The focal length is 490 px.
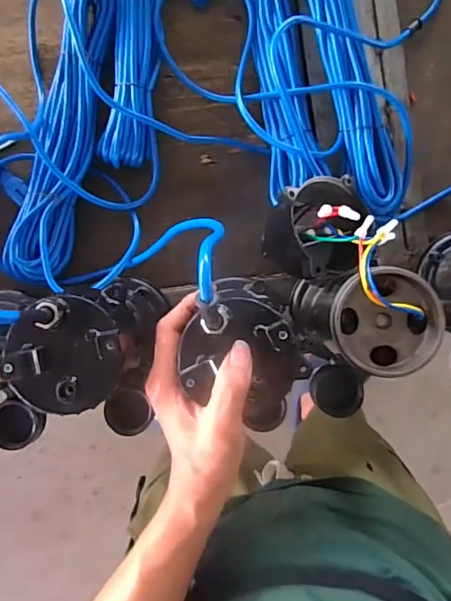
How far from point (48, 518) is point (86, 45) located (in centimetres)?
124.9

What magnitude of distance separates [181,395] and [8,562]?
1315 millimetres

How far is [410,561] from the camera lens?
17.12 inches

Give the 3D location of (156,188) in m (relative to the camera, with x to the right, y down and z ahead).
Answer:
(-0.084, -0.135, 0.575)

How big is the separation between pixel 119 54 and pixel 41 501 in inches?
48.66

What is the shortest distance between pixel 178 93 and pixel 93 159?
0.14 meters

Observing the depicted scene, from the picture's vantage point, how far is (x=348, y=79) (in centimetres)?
52.6

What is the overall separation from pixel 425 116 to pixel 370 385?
100.3cm

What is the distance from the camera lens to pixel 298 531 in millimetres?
431

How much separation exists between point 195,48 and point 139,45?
7.6 centimetres

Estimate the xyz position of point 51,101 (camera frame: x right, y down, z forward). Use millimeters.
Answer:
(-198, -227, 535)

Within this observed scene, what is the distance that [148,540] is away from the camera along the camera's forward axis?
357 millimetres

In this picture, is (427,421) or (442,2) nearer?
(442,2)

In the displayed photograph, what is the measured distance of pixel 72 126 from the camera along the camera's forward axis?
0.54 metres

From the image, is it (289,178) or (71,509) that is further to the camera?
(71,509)

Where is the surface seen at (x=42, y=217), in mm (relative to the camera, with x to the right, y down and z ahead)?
(-204, -93, 533)

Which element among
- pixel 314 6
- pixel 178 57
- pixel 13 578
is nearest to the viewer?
pixel 314 6

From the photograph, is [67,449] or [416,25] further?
[67,449]

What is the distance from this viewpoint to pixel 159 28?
547 millimetres

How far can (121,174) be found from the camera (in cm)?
55.9

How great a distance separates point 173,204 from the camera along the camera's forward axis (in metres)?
0.59

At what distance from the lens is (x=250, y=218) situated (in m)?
0.59

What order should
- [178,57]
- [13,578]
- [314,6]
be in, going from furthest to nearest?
[13,578]
[178,57]
[314,6]
